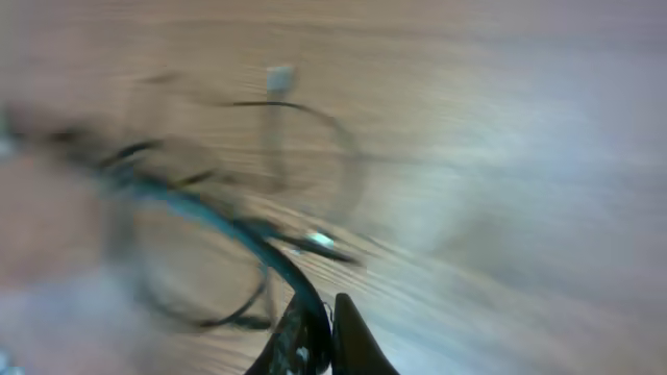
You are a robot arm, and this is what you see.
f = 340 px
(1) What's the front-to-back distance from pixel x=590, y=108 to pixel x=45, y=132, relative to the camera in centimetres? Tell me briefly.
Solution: About 29.3 cm.
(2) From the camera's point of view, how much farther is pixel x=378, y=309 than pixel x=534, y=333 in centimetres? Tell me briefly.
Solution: Just about 5.2 cm.
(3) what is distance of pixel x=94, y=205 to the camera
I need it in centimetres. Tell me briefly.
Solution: Depth: 50.3 cm.
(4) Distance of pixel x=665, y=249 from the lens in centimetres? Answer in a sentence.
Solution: The depth is 24.6 cm.
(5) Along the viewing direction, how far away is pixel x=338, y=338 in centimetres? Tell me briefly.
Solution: Roughly 8.0 cm from the viewpoint.
